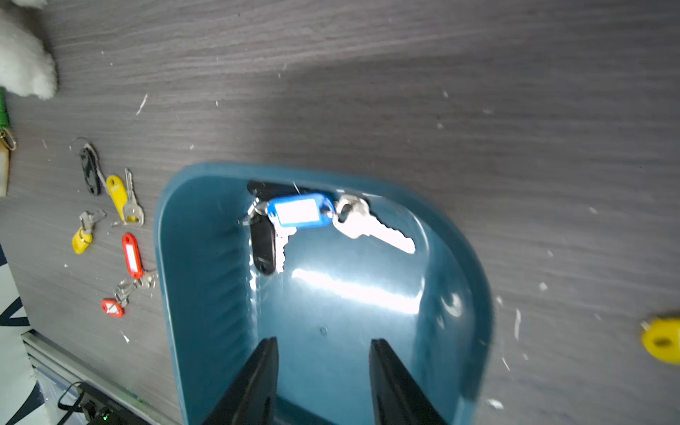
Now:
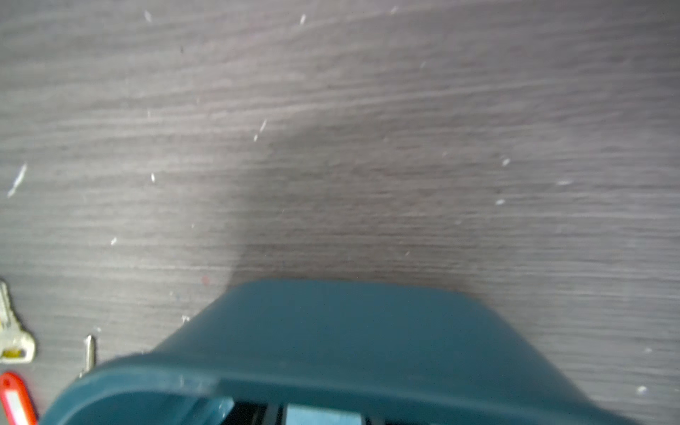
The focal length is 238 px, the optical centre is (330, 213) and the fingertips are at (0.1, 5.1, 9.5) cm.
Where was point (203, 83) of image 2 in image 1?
[250, 37]
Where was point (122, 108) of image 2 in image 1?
[202, 55]
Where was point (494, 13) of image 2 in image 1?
out of view
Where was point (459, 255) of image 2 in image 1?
[409, 167]
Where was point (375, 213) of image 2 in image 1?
[352, 132]
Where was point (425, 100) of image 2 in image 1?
[390, 47]
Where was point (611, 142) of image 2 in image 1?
[525, 80]
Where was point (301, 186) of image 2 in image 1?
[306, 111]
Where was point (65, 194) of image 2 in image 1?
[167, 113]
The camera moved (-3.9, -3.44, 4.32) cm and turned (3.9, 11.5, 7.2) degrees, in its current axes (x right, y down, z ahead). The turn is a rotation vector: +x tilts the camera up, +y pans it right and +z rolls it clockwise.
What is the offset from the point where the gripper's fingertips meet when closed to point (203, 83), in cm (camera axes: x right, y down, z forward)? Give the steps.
Same point in image 1: (250, 37)
Lens distortion: small
Corrected for the turn = (250, 37) rotated by (-3.9, -11.5, -7.2) degrees = (175, 60)
Shift in x = 175 - 203 = -28 px
Pixels from centre = 175 - 330 = -155 px
Depth = (focal length * move right - pixels from centre * move ahead) / shift = (238 * (-3.9) - (-155) * 4.32) / (-28) = (-928.2 - (-669.6)) / (-28) = -258.6 / (-28) = 9.2 cm
Right of the camera: about -4.9 cm
Down from the camera: about -4.7 cm
Offset = (right, down, depth) - fingertips = (-4.9, -4.7, 9.2) - (0.1, 5.1, 9.5) = (-5.0, -9.8, -0.3) cm
Between the fingers? no
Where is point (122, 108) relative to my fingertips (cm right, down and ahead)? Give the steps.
Same point in image 1: (202, 55)
Lens distortion: small, but non-square pixels can throw off triangulation
Depth by eye: about 10.9 cm
Right of the camera: about -9.6 cm
Down from the camera: about -4.5 cm
Offset = (right, down, depth) - fingertips = (-9.6, -4.5, 10.9) - (0.1, 5.1, 9.5) = (-9.7, -9.6, 1.4) cm
Between the fingers? no
